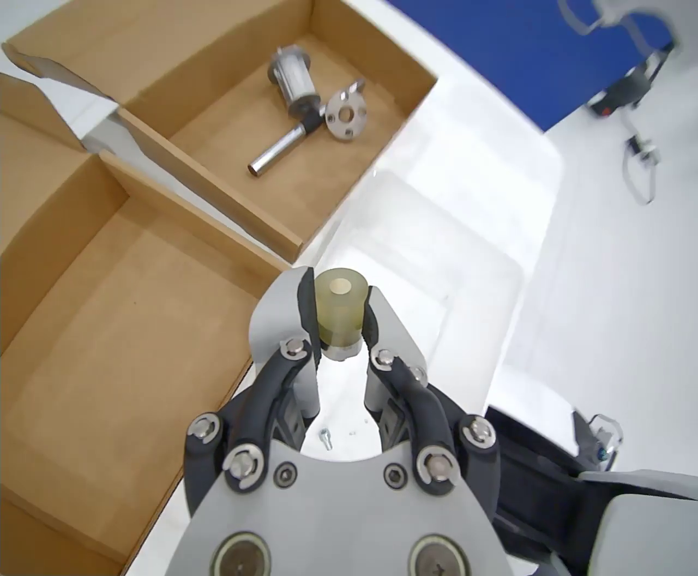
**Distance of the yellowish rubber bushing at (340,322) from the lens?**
12.1 cm

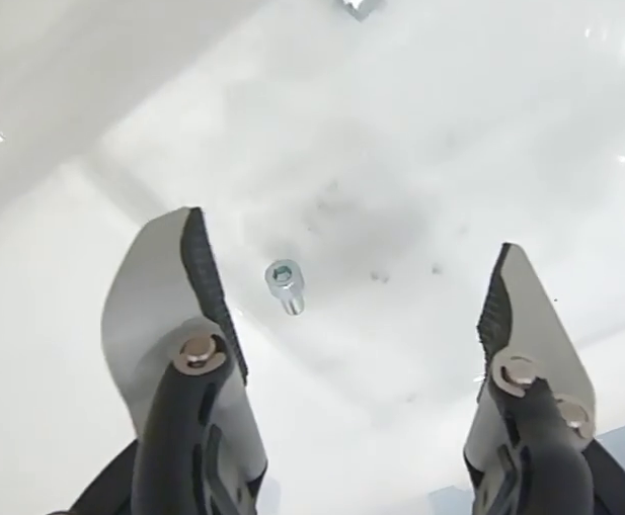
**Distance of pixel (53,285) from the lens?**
18.2 cm

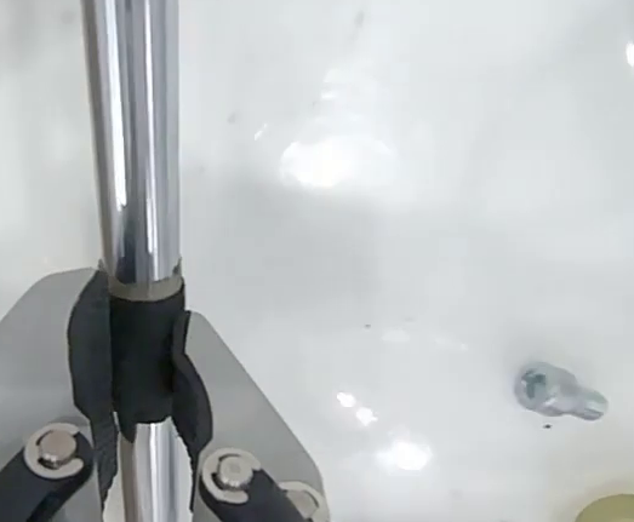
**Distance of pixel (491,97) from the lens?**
14.1 cm

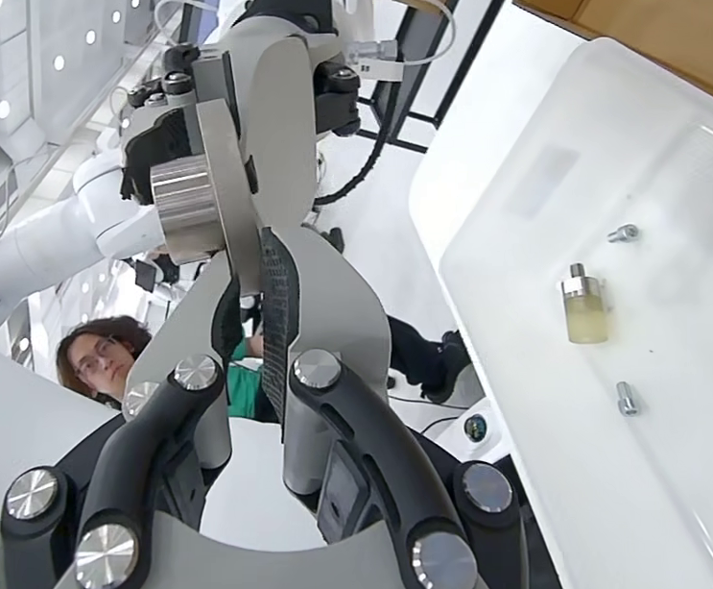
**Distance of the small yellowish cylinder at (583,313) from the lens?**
35.1 cm

